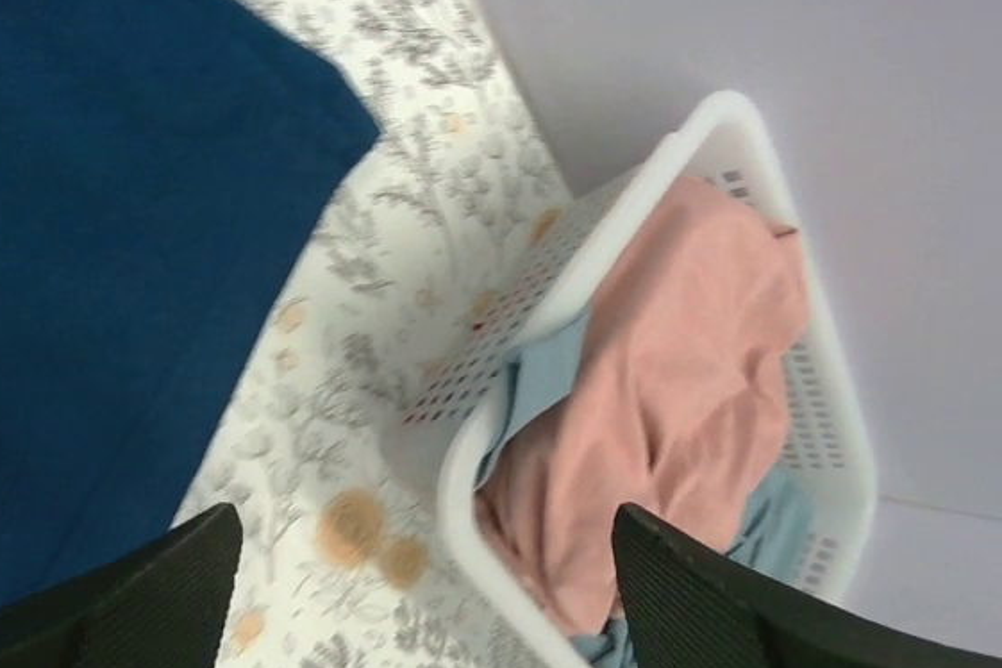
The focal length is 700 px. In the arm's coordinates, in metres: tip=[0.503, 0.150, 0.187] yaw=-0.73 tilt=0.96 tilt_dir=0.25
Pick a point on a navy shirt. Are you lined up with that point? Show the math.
Navy shirt: at (38, 261)
Going straight down, the gripper lands at: (166, 433)
Error right in the image ≈ -0.043 m
Error up in the image ≈ 0.065 m
Image right, in the arm's axes = (cos(yaw), sin(yaw)) = (cos(-0.73), sin(-0.73)) = (0.745, -0.667)
Image up, in the arm's axes = (-sin(yaw), cos(yaw)) = (0.667, 0.745)
Move = error right × image right + error up × image up = -0.043 × (0.745, -0.667) + 0.065 × (0.667, 0.745) = (0.011, 0.077) m
Goal = tip + move = (0.503, 0.150) + (0.011, 0.077) = (0.514, 0.227) m
Distance to move = √(0.011² + 0.077²) = 0.078 m
Lined up (within 0.02 m)? 0.078 ≥ 0.02, so no
